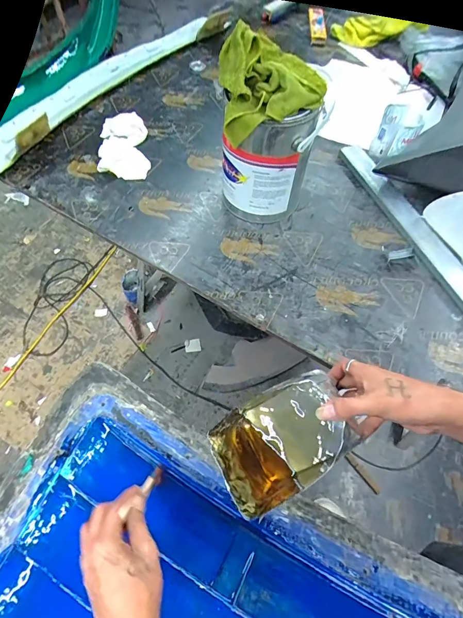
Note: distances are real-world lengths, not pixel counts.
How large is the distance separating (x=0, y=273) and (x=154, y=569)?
5.606ft

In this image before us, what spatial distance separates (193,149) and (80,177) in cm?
26.7

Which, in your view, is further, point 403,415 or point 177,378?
point 177,378

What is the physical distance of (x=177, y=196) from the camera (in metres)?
0.717

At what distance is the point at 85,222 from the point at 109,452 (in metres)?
0.433

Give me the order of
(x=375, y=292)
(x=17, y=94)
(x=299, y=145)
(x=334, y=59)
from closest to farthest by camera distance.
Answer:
(x=299, y=145), (x=375, y=292), (x=334, y=59), (x=17, y=94)

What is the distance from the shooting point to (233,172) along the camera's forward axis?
0.615 metres

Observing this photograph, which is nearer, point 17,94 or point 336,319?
point 336,319

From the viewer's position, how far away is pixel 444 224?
596mm

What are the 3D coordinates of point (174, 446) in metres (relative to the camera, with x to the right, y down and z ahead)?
(-0.087, 0.210, 0.517)

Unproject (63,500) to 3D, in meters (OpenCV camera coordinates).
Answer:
(-0.240, 0.274, 0.484)

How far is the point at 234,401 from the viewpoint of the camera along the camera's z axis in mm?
1360

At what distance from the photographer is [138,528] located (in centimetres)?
37.9

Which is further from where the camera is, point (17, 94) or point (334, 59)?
point (17, 94)

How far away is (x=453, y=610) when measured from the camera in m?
0.424

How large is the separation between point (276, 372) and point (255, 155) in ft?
3.169

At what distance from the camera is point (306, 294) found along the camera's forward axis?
59.8 centimetres

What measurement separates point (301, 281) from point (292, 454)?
0.293m

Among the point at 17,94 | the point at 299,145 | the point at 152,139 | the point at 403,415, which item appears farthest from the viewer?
the point at 17,94

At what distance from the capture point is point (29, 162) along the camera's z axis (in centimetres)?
77.2

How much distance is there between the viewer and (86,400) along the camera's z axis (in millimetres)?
539

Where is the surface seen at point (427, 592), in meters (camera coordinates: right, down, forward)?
(0.252, 0.364, 0.436)

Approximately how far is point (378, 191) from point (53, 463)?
0.778m
